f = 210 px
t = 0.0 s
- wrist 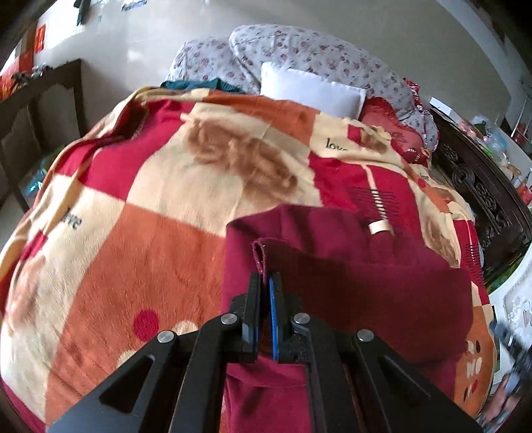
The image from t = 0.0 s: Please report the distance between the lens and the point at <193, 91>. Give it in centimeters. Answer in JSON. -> {"estimate_cm": 38.9}
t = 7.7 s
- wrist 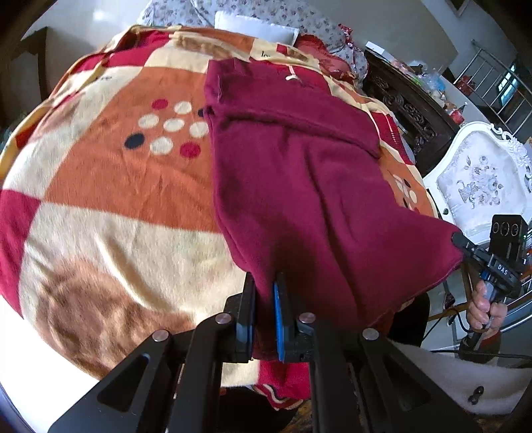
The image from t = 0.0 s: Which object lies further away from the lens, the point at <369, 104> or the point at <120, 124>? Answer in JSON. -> {"estimate": "point at <369, 104>"}
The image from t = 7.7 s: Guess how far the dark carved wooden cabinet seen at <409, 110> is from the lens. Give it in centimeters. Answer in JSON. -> {"estimate_cm": 87.7}
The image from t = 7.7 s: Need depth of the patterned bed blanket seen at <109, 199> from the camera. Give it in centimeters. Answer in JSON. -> {"estimate_cm": 17.3}
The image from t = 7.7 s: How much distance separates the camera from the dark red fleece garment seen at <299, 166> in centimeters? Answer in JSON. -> {"estimate_cm": 27.6}
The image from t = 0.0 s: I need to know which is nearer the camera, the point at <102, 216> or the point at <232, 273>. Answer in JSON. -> {"estimate": "point at <232, 273>"}
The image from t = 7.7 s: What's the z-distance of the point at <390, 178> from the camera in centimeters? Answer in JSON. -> {"estimate_cm": 41.1}
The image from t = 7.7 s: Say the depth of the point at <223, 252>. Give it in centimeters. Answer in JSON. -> {"estimate_cm": 19.7}
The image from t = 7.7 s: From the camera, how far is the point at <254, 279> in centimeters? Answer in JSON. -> {"estimate_cm": 11.4}
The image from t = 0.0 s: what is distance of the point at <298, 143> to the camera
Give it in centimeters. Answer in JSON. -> {"estimate_cm": 38.5}
